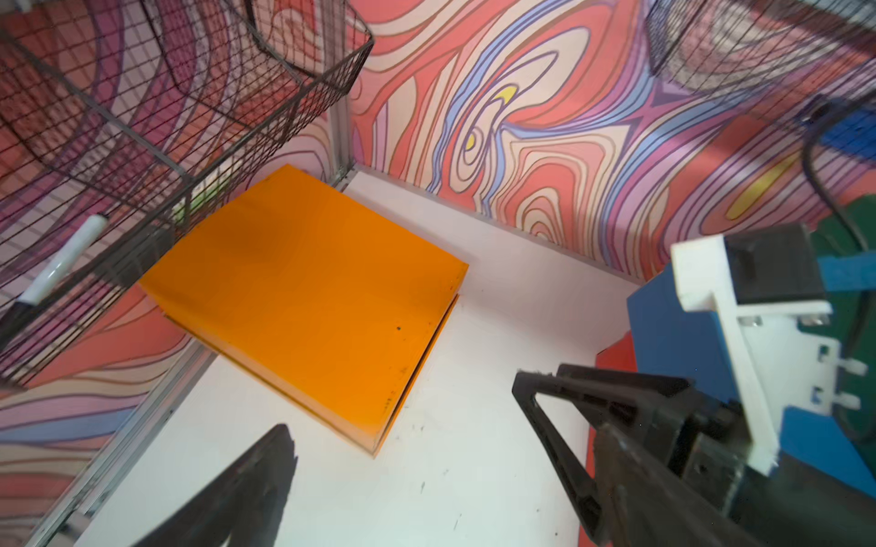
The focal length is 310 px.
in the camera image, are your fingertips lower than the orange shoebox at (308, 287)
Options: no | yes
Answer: yes
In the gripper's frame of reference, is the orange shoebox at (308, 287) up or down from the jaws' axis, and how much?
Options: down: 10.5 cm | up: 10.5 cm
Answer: down: 10.5 cm
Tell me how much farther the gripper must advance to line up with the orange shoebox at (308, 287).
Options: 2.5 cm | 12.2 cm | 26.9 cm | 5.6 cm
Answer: 26.9 cm
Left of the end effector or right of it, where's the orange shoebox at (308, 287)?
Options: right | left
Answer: left
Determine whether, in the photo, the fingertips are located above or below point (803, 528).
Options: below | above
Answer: above
